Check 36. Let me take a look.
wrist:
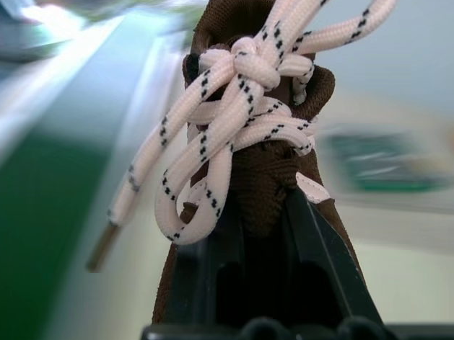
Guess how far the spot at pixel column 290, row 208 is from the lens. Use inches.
2.7 inches
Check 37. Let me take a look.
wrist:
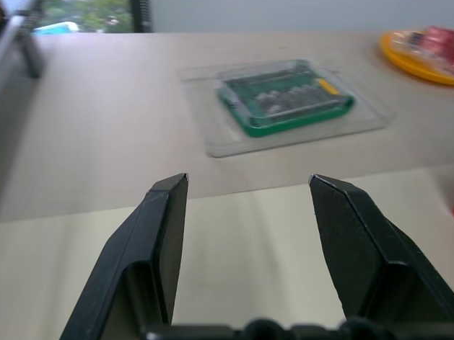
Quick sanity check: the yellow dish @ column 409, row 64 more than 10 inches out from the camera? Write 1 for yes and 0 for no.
1
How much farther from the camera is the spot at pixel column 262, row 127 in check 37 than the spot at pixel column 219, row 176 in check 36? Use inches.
9.5 inches
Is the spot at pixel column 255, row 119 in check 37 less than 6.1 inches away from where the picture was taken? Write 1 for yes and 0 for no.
0
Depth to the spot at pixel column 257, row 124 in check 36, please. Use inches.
2.8 inches
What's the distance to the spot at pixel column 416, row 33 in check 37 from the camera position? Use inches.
18.8 inches
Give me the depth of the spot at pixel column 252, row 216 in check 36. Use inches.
2.7 inches
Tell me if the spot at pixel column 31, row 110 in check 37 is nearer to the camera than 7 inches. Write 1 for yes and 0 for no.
0
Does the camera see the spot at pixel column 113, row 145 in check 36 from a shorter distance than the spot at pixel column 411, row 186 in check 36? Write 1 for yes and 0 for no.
1
